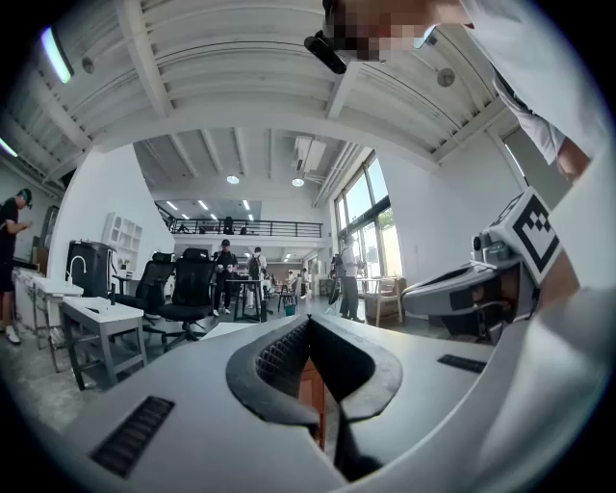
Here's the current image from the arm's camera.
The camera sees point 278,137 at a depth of 17.0 ft.
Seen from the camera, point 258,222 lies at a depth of 24.7 ft.
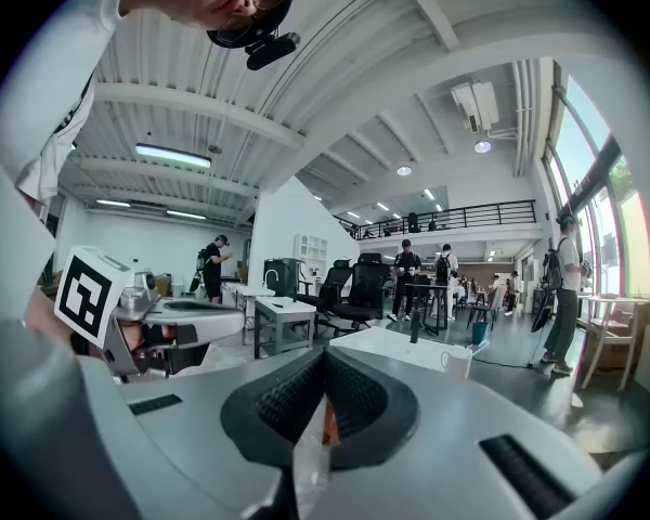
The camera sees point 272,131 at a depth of 5.5 ft.
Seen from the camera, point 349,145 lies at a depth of 20.7 ft.
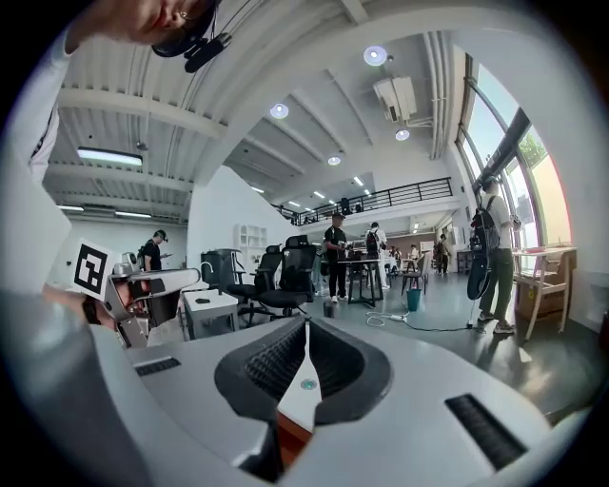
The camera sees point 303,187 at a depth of 28.2 ft.
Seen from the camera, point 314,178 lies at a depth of 26.7 ft.
